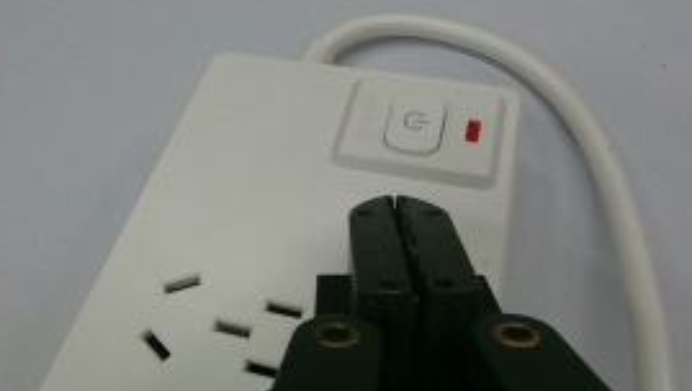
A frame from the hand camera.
Question: Give a pixel on a power button, and its distance along the optical axis in mm.
Answer: <415, 129>, 133 millimetres

